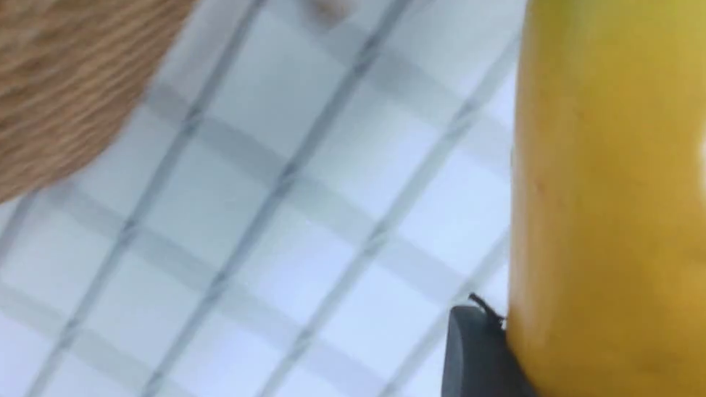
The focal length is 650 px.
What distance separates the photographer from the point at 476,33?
0.214 metres

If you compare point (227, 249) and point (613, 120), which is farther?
point (227, 249)

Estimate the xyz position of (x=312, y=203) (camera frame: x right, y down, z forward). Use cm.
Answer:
(-1.4, 0.2, 23.5)

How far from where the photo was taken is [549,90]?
0.070 meters

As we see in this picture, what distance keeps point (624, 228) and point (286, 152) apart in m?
0.170

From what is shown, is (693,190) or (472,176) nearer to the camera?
(693,190)

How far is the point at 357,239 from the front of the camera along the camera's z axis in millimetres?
237

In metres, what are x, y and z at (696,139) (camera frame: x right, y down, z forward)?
(0.033, -0.006, 0.065)

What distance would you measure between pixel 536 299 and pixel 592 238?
11 millimetres

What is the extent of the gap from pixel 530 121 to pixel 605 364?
28 mm

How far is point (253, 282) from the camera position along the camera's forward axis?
0.244 meters

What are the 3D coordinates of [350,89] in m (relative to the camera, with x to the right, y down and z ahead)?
(-0.001, -0.037, 0.222)

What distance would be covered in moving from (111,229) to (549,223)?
0.669 feet

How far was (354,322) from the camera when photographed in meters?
0.245

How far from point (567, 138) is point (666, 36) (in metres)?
0.013

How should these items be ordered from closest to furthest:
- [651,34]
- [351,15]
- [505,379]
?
1. [651,34]
2. [505,379]
3. [351,15]

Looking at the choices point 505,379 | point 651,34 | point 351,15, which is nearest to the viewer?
point 651,34

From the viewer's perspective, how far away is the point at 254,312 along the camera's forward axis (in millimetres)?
247

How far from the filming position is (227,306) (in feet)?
0.810

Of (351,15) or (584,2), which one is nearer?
(584,2)

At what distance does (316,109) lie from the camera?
0.739 ft

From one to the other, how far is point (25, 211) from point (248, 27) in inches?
4.40

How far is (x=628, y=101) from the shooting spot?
66 millimetres
